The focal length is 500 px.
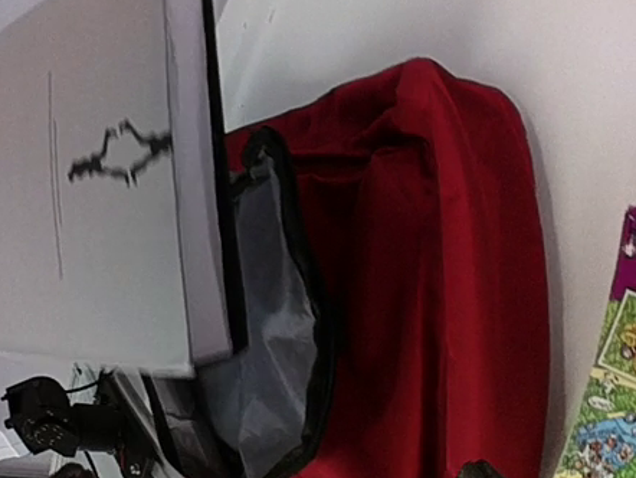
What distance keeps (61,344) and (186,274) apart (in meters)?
0.081

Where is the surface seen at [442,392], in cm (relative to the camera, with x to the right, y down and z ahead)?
(6.7, 8.1, 25.1)

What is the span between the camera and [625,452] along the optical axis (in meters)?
0.187

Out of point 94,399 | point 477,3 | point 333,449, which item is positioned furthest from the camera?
point 94,399

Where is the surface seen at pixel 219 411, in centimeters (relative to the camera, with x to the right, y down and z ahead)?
(-9.0, 16.0, 43.5)

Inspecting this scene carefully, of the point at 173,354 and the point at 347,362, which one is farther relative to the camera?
the point at 347,362

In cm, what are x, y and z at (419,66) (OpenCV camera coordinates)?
(5.5, -9.2, 25.1)

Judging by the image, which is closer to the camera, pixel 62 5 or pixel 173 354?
pixel 173 354

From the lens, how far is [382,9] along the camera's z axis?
1.404 ft

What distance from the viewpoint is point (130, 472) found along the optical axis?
525mm

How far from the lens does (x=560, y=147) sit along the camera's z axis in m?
0.279

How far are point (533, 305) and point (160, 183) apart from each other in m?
0.188

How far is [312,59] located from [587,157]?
1.012 feet

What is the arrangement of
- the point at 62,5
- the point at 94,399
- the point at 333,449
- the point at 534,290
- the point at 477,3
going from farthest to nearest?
the point at 94,399
the point at 477,3
the point at 333,449
the point at 534,290
the point at 62,5

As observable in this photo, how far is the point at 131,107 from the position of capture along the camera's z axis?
0.572 feet

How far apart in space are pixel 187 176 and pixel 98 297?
0.062m

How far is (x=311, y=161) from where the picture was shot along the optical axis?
386 mm

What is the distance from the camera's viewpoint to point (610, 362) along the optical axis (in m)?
0.203

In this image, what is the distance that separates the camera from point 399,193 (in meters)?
0.283

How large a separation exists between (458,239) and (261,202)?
14.7cm

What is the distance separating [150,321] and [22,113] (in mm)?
126

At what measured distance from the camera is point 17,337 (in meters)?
0.212

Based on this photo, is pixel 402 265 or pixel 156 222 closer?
pixel 156 222
